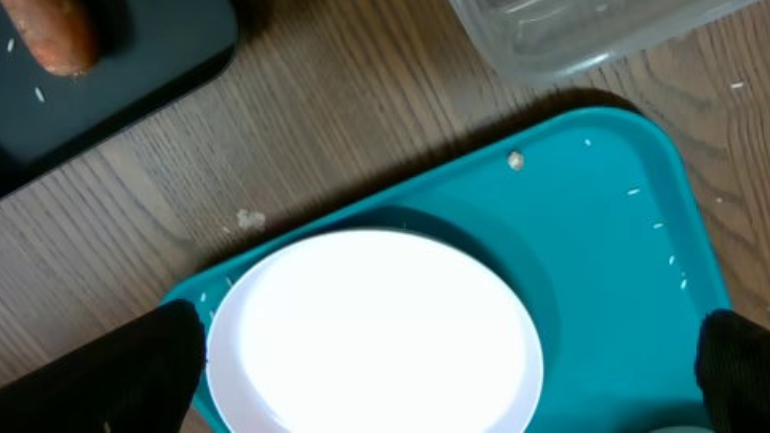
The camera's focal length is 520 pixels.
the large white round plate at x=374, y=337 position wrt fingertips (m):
left: 0.045, then down: 0.159, then forward: 0.150
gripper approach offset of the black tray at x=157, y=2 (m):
0.173
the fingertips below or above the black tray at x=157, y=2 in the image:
below
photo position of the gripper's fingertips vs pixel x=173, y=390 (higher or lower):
higher
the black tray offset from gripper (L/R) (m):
left: 0.137
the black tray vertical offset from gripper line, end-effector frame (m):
up: 0.027
